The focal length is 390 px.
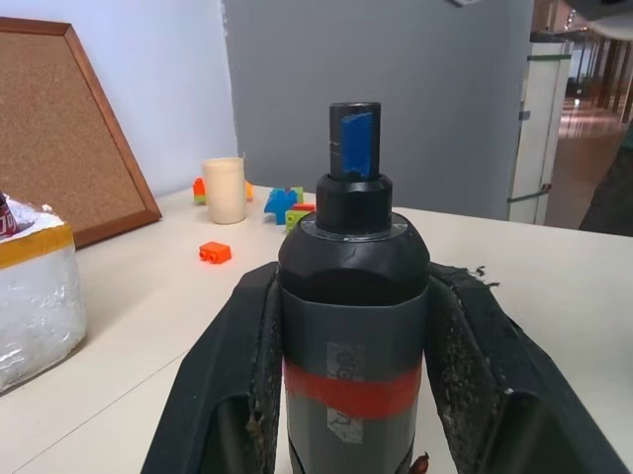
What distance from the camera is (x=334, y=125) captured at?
78 mm

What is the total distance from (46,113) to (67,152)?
55mm

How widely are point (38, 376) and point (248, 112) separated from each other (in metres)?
0.684

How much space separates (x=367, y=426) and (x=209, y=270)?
1.201 feet

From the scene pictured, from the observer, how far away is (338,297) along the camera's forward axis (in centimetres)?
7.7

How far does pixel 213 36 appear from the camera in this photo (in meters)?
0.780

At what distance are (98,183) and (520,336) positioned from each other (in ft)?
1.928

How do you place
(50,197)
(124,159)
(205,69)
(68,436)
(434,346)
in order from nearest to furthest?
(434,346) < (68,436) < (50,197) < (124,159) < (205,69)

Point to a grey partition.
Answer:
[395, 98]

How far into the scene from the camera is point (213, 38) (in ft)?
2.562

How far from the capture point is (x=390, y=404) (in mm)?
85

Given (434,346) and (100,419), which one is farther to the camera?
(100,419)

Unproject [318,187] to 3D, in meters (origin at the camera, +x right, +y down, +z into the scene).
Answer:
(0.000, -0.011, 0.083)

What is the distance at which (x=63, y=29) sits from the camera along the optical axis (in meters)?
0.548

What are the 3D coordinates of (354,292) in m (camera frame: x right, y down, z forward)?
(0.007, 0.011, 0.077)

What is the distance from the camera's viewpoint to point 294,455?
0.334 feet

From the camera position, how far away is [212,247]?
45.4cm

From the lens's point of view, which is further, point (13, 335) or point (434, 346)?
point (13, 335)
